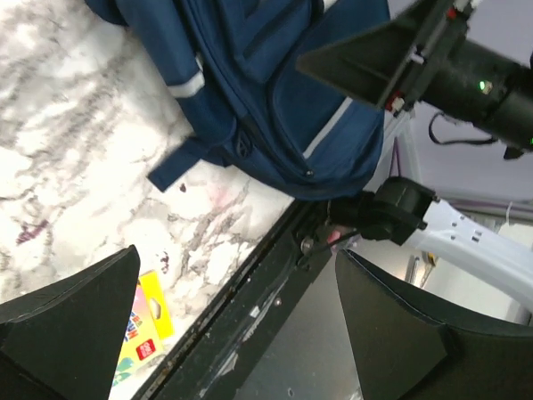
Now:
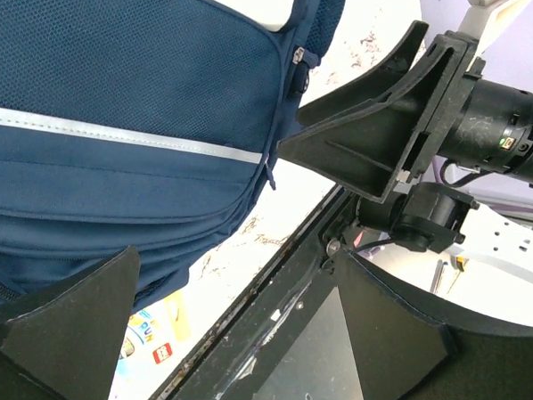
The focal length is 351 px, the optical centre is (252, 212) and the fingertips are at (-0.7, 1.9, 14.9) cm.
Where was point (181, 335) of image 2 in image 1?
[163, 332]
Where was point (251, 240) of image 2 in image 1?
[227, 240]
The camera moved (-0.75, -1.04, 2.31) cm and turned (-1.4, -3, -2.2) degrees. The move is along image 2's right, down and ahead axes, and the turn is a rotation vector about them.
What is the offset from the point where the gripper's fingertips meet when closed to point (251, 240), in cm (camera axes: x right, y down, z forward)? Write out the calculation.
In image 1: (227, 240)
Lens distortion: small
With the camera's turn undone = (227, 240) rotated by (1.4, 3, 2.2) degrees = (245, 231)
Parallax in y = 231 - 240 = -9 px, too small to triangulate
Depth: about 41.5 cm
Right of the camera = (x - centre x) * depth / focal length = (251 - 252) * 41.5 / 351 = -0.1 cm
Down from the camera = (y - centre y) * depth / focal length = (240 - 212) * 41.5 / 351 = 3.3 cm
From the fingertips = (right, down, depth) - fingertips = (-0.1, 3.3, 41.5) - (-0.7, 1.9, 14.9) = (0.6, 1.4, 26.6) cm
Between the fingers? no
